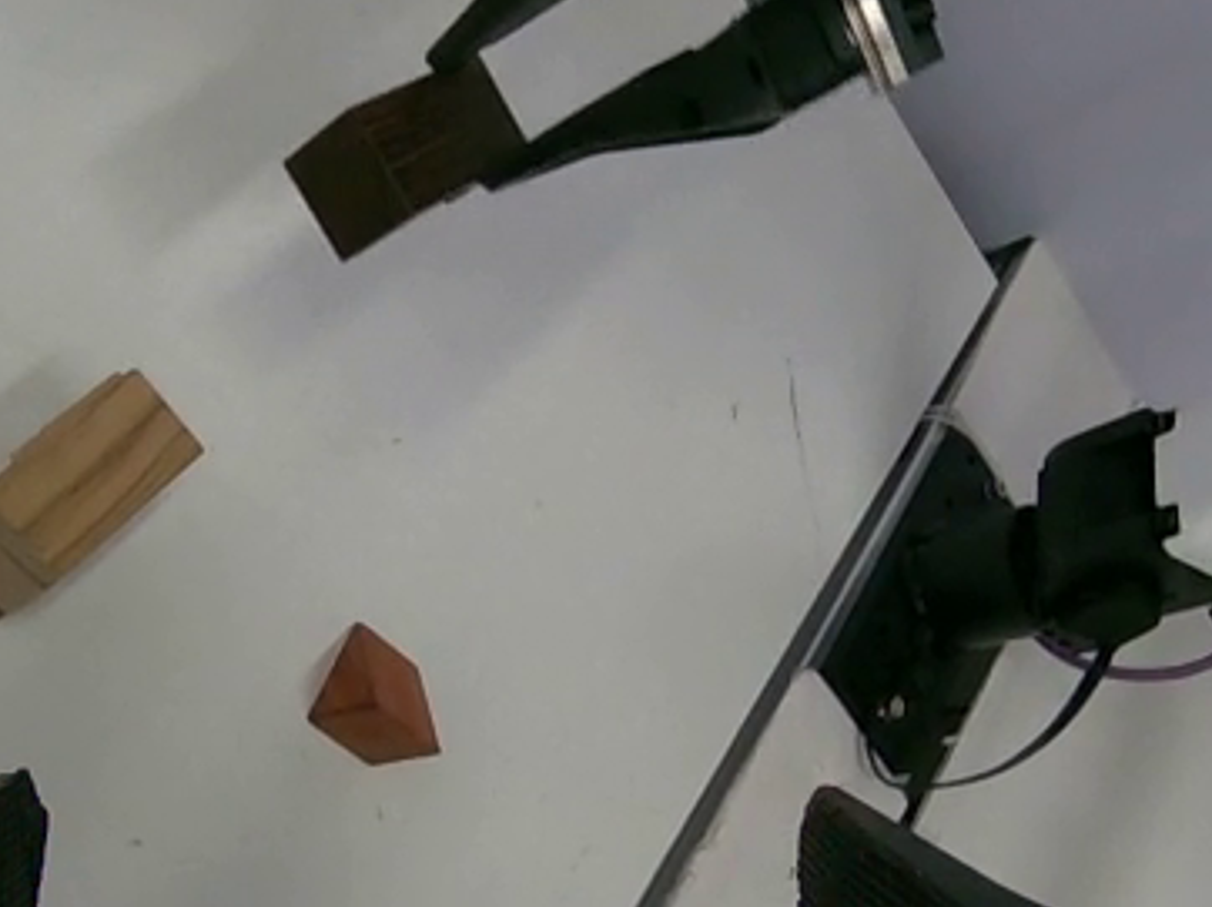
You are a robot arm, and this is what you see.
Q: Without touching the camera, which way should the small wooden block at pixel (376, 714) be moved sideways so that it's centred horizontally in the frame?
A: Right
Q: From the small wooden block at pixel (376, 714), is the dark brown block at pixel (413, 145) down or up in the frame?
A: Up
Q: I need to know whether the dark brown block at pixel (413, 145) is too wide for fingers that open to 7 centimeters. Is it?
A: No
